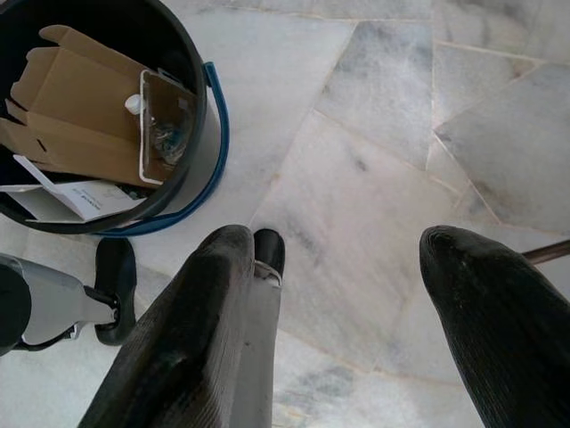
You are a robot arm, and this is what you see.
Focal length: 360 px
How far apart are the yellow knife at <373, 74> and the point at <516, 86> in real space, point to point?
not in frame

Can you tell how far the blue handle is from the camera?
50.0 cm

